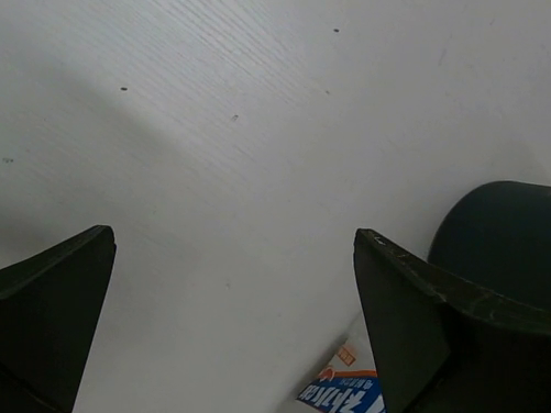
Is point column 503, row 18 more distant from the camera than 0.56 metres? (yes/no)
No
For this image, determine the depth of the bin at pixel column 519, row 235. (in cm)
Approximately 34.0 centimetres
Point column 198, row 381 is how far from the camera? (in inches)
Approximately 13.1 inches
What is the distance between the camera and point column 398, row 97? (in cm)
Approximately 34.9 centimetres
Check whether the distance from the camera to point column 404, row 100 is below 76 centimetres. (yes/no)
Yes
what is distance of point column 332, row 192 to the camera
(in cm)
Approximately 34.3 centimetres
